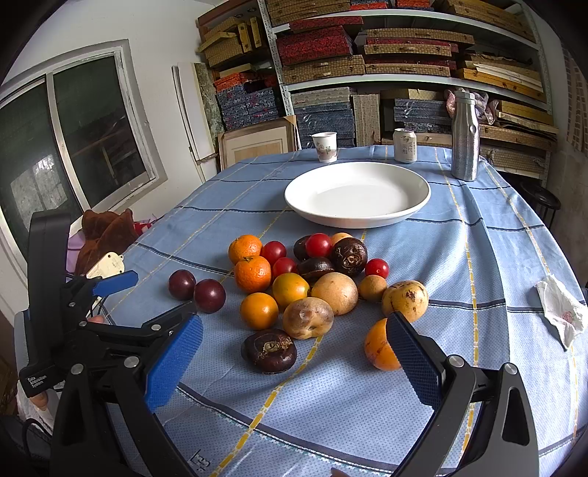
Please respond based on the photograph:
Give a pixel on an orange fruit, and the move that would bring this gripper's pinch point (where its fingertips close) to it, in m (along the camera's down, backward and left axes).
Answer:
(378, 348), offset (0.034, -0.013, -0.058)

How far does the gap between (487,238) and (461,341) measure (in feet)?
0.553

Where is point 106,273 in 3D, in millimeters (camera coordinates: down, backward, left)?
(44, -308, 349)

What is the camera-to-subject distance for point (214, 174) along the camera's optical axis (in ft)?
5.449

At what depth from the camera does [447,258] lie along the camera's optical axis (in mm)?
231

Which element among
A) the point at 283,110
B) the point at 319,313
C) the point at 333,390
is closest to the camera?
the point at 333,390

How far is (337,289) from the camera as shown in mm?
205

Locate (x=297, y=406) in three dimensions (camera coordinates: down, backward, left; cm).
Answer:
(11.3, -13.5, -0.1)

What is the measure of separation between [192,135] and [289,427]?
1755mm

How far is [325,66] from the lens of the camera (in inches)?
40.34

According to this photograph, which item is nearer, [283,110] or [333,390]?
[333,390]

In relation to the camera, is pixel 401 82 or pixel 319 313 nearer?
pixel 319 313

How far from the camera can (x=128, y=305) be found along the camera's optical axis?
279 millimetres

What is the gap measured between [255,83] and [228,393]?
1.925m

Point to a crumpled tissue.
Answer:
(560, 313)

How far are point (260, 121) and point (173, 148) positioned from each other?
0.666 metres

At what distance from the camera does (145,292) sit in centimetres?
29.8

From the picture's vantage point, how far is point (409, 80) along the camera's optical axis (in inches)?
35.75

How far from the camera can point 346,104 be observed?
1.186 m
